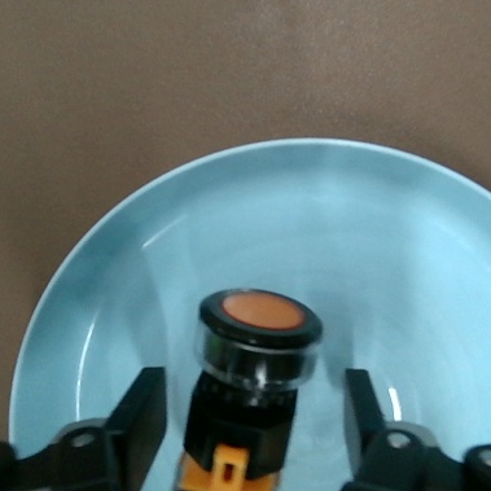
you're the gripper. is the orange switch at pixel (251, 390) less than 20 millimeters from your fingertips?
No
